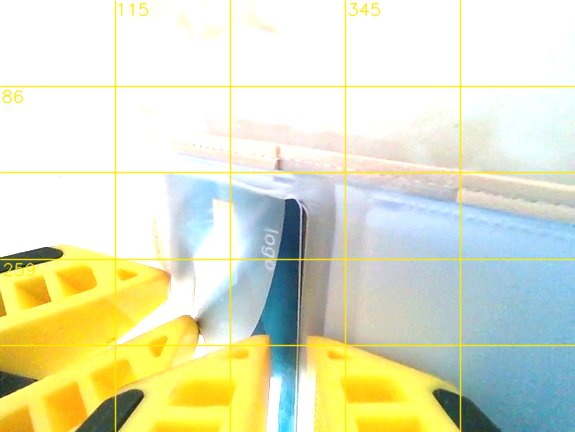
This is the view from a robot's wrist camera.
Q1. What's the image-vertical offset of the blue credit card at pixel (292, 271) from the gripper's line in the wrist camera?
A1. up by 2 centimeters

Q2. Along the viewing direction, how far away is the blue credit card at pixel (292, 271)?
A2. 10 centimeters

